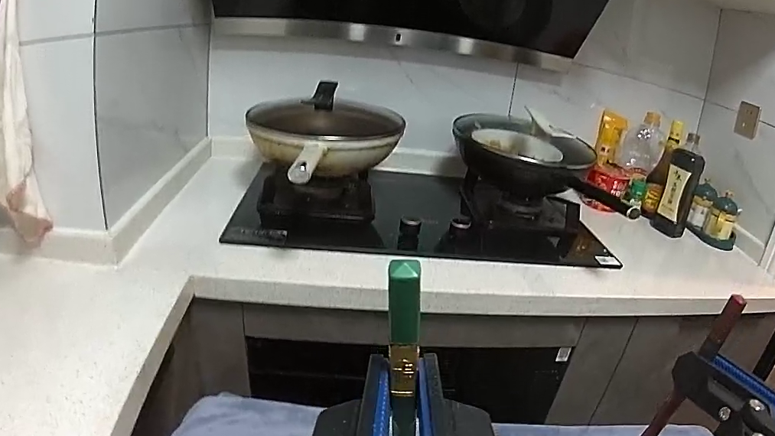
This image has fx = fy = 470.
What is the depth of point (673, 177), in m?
1.042
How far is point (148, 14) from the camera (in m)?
0.663
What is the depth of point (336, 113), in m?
0.888
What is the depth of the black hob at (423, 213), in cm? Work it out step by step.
True span ~ 72.2 cm
Endpoints: (240, 202), (582, 224)
Span in pixels = sqrt((582 - 240)**2 + (224 - 202)**2) = 343 px
Distance = focal length * true span / span in pixels = 470 * 72.2 / 343 = 98.9 cm
